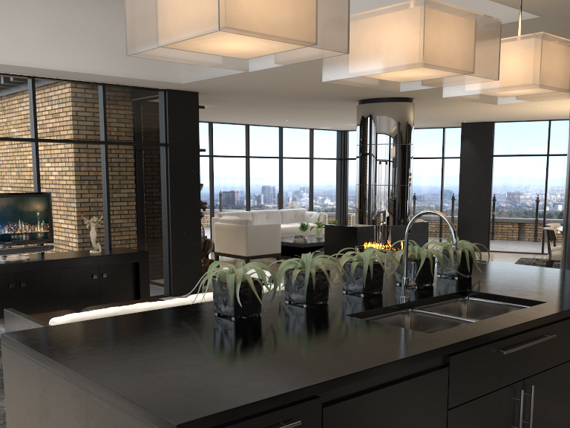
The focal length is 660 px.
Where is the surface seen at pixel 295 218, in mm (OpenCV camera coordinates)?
(234, 120, 15264)

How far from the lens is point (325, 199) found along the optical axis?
53.9 ft

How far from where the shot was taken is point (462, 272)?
143 inches

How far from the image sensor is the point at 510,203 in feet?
45.4

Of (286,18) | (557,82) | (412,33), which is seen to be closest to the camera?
(286,18)

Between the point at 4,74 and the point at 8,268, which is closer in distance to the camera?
the point at 8,268

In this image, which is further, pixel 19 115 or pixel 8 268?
pixel 19 115

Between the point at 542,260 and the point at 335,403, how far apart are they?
38.3 ft

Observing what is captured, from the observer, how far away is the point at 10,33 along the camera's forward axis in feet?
22.3

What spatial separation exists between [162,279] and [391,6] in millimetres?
6720

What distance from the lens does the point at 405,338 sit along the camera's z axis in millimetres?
2272

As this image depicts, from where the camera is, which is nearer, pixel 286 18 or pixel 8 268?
pixel 286 18

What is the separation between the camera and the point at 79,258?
7.20m

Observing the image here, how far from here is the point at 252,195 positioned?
1489cm

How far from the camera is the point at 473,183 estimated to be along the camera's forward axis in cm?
1406

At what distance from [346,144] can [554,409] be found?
14.2 m

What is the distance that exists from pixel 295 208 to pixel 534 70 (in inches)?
498

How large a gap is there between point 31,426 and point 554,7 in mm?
4077

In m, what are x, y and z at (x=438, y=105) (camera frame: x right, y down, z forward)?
(2.47, -1.73, 10.75)

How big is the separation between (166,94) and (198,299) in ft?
15.6

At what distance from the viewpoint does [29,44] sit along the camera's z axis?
22.7 ft

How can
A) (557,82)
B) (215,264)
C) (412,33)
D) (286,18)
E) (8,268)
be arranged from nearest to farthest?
1. (286,18)
2. (412,33)
3. (215,264)
4. (557,82)
5. (8,268)

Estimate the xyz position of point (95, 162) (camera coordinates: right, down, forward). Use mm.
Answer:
(-2326, -626, 8135)
